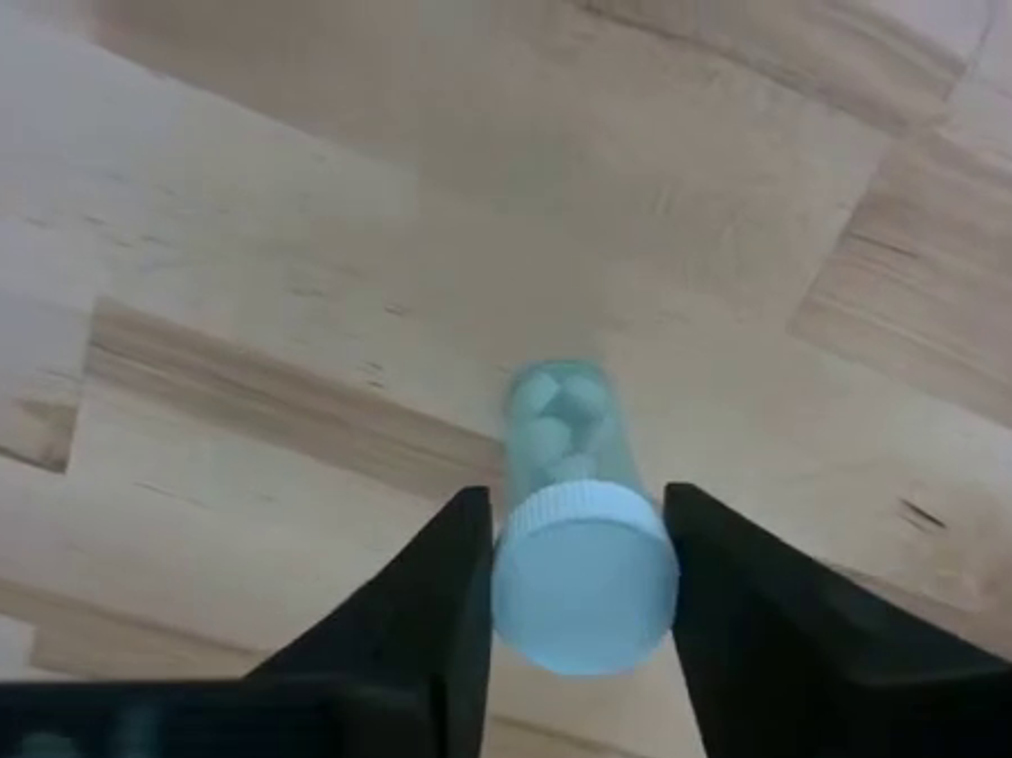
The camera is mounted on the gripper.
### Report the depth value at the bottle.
Approximately 3.7 inches.

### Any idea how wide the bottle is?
Approximately 0.8 inches.

